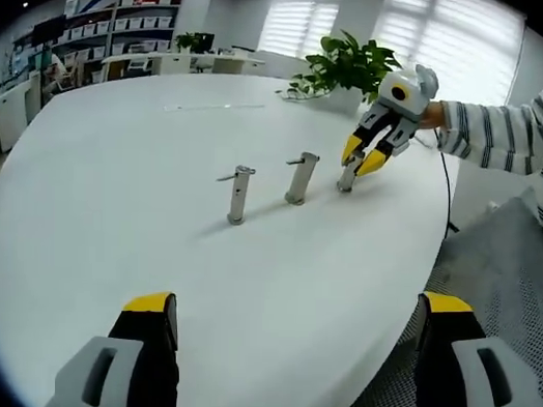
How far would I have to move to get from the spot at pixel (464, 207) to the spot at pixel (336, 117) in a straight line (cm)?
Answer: 204.1 cm
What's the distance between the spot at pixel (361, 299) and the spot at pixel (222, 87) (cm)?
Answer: 80.9 cm
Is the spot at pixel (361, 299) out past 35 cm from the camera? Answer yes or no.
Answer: no
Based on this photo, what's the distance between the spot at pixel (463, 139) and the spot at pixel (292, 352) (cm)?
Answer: 40.5 cm
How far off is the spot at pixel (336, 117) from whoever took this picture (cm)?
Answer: 72.1 cm
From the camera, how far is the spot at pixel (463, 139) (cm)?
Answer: 25.7 cm
